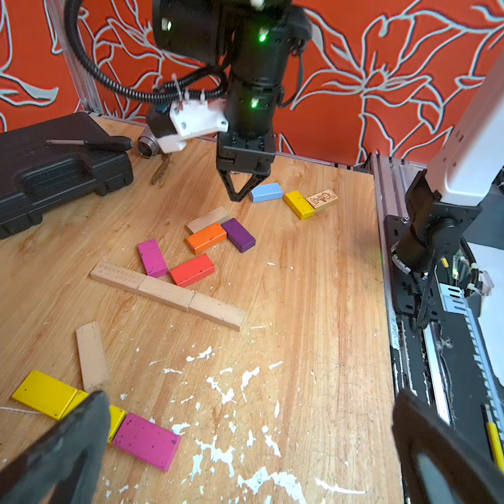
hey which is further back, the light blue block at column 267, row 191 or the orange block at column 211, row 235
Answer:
The light blue block is more distant.
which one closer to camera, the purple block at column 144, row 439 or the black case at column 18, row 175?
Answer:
It looks like the purple block is nearer.
